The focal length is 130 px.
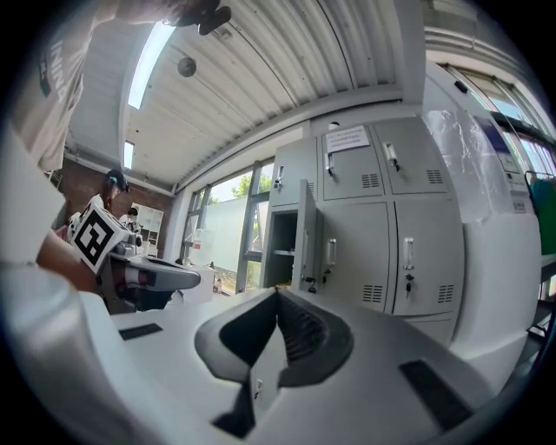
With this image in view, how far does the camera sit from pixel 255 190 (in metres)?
1.97

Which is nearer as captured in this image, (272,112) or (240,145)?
(272,112)

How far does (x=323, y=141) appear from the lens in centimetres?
64.7

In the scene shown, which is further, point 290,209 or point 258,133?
point 258,133

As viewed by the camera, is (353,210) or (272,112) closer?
(353,210)

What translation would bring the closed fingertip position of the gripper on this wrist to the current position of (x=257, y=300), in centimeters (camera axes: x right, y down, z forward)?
(-0.9, 0.5, -1.7)

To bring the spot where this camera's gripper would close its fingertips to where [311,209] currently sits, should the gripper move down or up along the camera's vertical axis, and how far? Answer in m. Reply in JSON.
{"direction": "up", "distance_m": 0.102}

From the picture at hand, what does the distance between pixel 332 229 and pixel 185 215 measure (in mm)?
4051

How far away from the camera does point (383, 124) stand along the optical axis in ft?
1.54

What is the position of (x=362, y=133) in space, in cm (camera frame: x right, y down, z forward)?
(42.9, -46.4, 52.7)

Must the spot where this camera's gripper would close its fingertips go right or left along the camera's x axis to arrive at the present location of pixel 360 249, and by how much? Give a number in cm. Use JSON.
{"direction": "right", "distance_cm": 31.4}

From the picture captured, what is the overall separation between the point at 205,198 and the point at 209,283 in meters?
2.25

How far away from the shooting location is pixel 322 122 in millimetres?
1263

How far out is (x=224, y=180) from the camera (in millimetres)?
2653

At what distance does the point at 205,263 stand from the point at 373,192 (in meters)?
1.77

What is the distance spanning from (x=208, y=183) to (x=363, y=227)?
3465mm

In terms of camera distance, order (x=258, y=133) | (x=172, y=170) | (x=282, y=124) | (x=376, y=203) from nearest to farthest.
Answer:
(x=376, y=203) < (x=282, y=124) < (x=258, y=133) < (x=172, y=170)

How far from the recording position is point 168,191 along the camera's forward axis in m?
3.47

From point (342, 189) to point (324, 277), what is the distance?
384mm

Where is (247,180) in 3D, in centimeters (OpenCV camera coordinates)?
(-57.2, -76.4, 221.8)

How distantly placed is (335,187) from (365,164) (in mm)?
175

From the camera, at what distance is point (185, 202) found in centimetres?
330.0

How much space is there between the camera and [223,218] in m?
2.32

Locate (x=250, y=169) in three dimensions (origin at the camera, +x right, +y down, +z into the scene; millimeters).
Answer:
(-516, -976, 2215)

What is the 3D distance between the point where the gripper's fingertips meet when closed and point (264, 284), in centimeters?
61.0

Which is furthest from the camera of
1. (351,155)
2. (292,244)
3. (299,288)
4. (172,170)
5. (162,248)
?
(162,248)

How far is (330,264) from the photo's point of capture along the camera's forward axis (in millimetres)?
495
